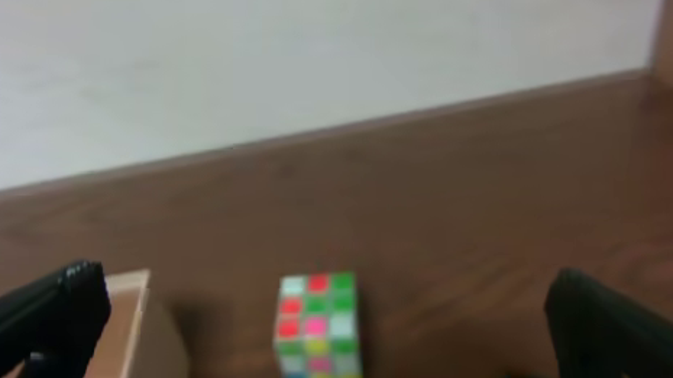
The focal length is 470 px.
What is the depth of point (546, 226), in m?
0.449
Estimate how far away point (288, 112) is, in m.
0.645
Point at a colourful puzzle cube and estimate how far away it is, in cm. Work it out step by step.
Position in the image: (317, 303)
Endpoints: (276, 334), (357, 329)
Span in the image = √((357 − 276)² + (334 − 329)²) = 81 px
True span ≈ 5.6 cm
Depth = focal length × true span / span in the image = 470 × 5.6 / 81 = 32.5 cm
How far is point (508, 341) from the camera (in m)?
0.352
